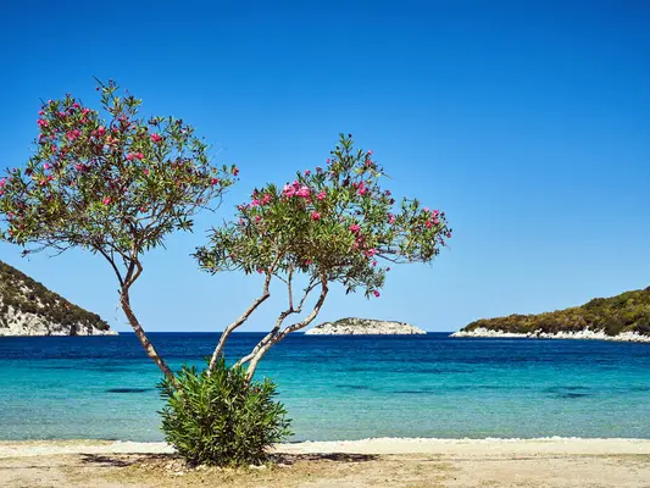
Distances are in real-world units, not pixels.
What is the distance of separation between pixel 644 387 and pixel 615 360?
3335 cm

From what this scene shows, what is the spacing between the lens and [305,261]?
1476 cm

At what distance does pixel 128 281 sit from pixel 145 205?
63.5 inches

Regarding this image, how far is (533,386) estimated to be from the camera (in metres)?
45.5

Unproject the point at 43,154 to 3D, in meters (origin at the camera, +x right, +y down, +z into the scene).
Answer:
(-5.26, -1.67, 13.85)

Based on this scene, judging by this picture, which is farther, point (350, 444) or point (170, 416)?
point (350, 444)

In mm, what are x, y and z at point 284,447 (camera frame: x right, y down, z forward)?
(-1080, 5447, 19890)

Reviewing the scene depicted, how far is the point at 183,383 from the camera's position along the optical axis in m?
14.3

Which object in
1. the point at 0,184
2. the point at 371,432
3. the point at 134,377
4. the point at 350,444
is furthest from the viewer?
the point at 134,377

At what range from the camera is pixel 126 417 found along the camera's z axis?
2873 cm

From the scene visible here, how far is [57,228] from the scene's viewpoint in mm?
14082

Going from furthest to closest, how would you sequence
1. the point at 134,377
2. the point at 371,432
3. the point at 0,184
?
1. the point at 134,377
2. the point at 371,432
3. the point at 0,184

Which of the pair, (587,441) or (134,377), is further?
(134,377)

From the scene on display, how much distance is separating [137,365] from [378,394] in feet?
122

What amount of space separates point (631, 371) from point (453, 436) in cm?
3949

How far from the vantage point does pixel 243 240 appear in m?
14.9

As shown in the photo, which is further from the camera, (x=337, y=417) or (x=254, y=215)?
(x=337, y=417)

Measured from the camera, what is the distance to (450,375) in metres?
56.4

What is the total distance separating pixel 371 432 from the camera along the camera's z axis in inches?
990

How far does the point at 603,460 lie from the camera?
15997 millimetres

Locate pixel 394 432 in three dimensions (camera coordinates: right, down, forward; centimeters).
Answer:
(238, 645, 2538)

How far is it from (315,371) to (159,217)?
48.2m

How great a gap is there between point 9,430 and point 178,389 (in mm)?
13556
